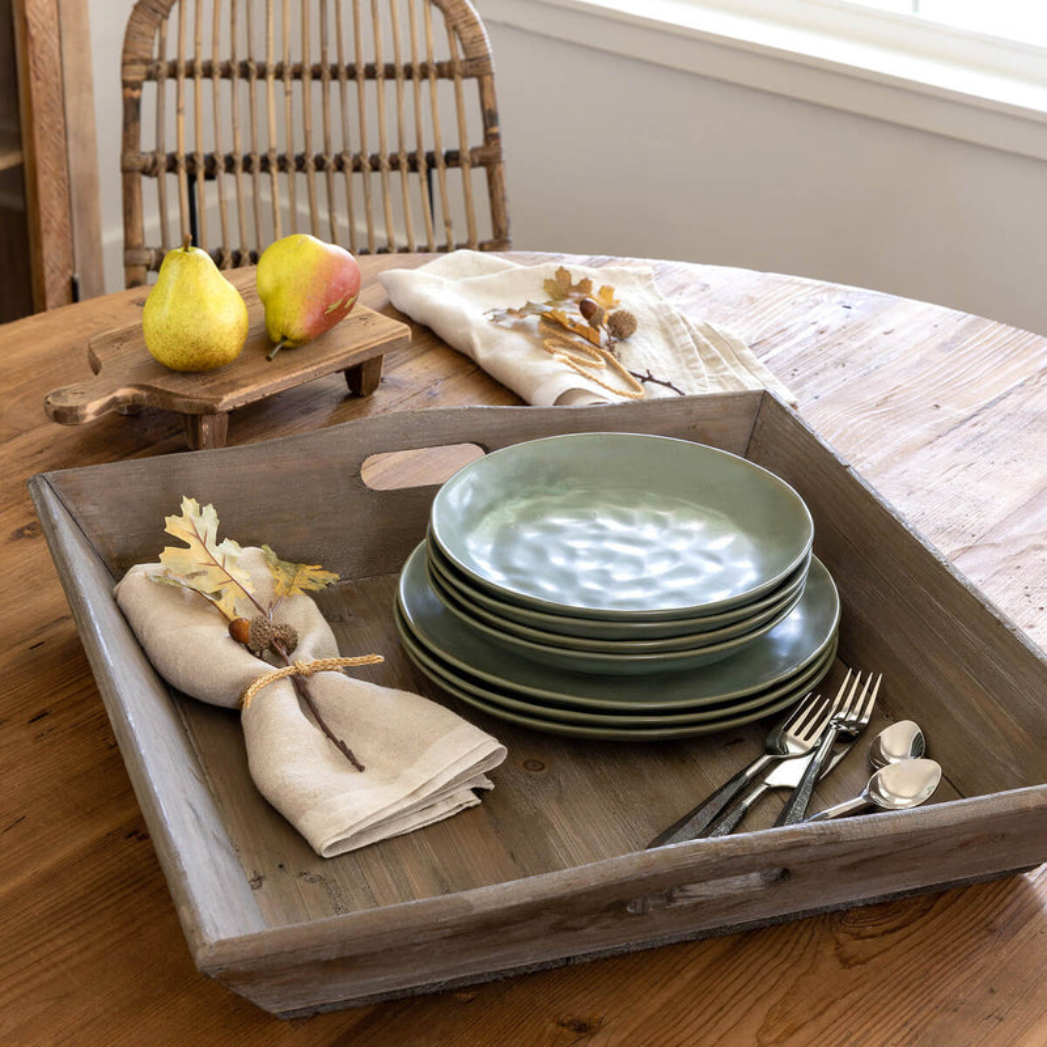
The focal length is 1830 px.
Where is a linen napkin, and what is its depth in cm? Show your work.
Location: (547, 376)
Endpoints: (382, 285), (791, 395)
Apparent size = √((791 − 382)² + (395 − 285)²) = 424 px
True size ≈ 36.8 cm
Distance = focal length × true size ÷ apparent size = 1830 × 36.8 ÷ 424 = 158.8 cm
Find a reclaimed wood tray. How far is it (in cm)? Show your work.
Location: (227, 382)
Endpoints: (43, 401), (410, 340)
Apparent size = √((410 − 43)² + (401 − 340)²) = 372 px
True size ≈ 28.5 cm
Distance = focal length × true size ÷ apparent size = 1830 × 28.5 ÷ 372 = 140.2 cm
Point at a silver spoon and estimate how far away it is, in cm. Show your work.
Location: (890, 789)
Endpoints: (808, 821), (940, 770)
Apparent size = √((940 − 808)² + (821 − 770)²) = 142 px
True size ≈ 8.0 cm
Distance = focal length × true size ÷ apparent size = 1830 × 8.0 ÷ 142 = 103.1 cm
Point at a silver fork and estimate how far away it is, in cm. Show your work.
Location: (775, 750)
Endpoints: (648, 847), (839, 695)
Apparent size = √((839 − 648)² + (847 − 695)²) = 244 px
True size ≈ 14.4 cm
Distance = focal length × true size ÷ apparent size = 1830 × 14.4 ÷ 244 = 108.0 cm
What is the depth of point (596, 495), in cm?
123.9
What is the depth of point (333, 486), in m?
1.258
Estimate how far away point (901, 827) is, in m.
0.931
